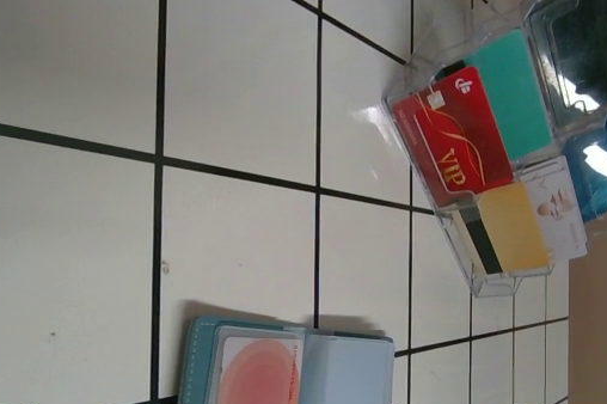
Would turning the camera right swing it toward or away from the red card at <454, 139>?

Toward

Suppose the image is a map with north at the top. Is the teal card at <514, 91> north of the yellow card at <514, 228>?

Yes

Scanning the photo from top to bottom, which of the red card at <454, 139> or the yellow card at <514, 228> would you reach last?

The yellow card

